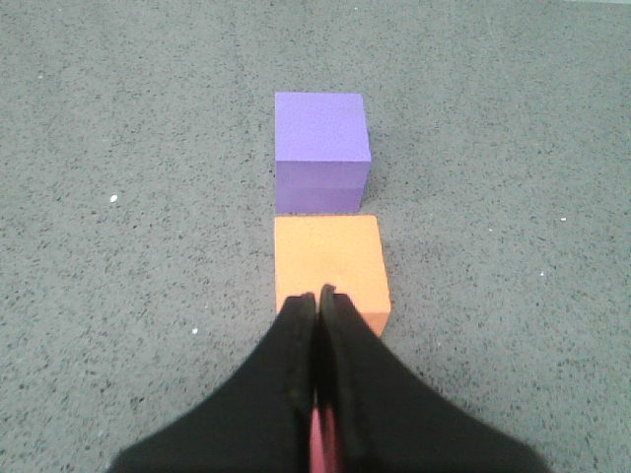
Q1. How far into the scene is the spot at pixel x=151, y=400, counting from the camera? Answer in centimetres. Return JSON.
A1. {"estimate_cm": 28}

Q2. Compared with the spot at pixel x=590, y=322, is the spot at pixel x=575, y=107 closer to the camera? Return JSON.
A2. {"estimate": false}

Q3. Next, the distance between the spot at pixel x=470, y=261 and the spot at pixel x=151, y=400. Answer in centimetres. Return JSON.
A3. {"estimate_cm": 22}

